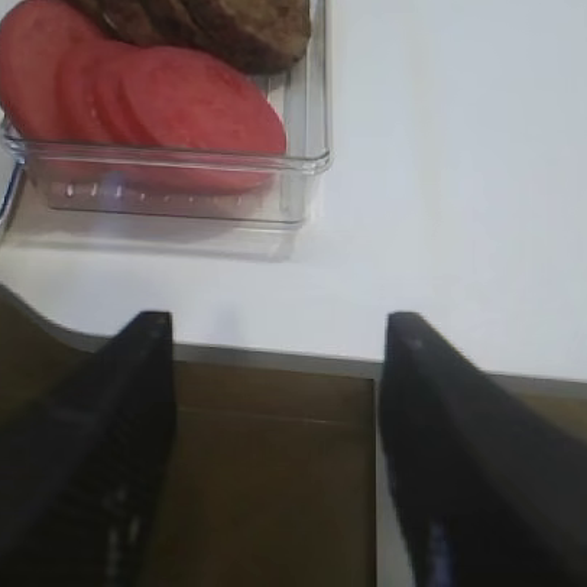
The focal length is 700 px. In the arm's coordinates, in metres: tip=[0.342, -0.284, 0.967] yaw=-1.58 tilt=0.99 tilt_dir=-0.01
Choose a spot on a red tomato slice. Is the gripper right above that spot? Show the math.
Red tomato slice: pixel (39, 29)
Where the gripper would land: (278, 542)
Gap right in the picture ≈ -0.104 m
Gap up in the picture ≈ 0.190 m
Picture right, in the arm's axes = (cos(yaw), sin(yaw)) = (cos(-1.58), sin(-1.58)) = (-0.009, -1.000)
Picture up, in the arm's axes = (-sin(yaw), cos(yaw)) = (1.000, -0.009)
Move = gap right · picture right + gap up · picture up = -0.104 · (-0.009, -1.000) + 0.190 · (1.000, -0.009) = (0.191, 0.102) m
Target = tip + move = (0.342, -0.284) + (0.191, 0.102) = (0.533, -0.182) m
Length of the move = √(0.191² + 0.102²) = 0.217 m
Lined up (within 0.02 m)? 0.217 ≥ 0.02, so no
